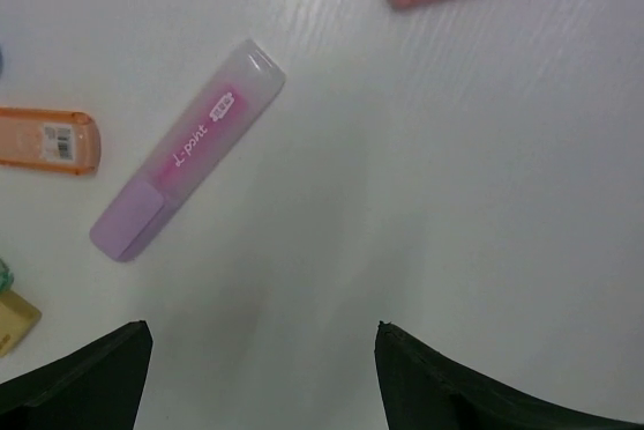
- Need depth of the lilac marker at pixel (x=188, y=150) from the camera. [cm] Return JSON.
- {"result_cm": 19.5}
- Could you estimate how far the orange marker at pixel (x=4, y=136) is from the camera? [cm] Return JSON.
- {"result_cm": 19.7}
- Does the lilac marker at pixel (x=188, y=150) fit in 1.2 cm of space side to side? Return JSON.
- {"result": false}
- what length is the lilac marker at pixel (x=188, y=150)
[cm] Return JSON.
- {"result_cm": 11.8}
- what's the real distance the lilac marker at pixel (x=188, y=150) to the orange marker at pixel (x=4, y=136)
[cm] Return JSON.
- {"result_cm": 8.3}
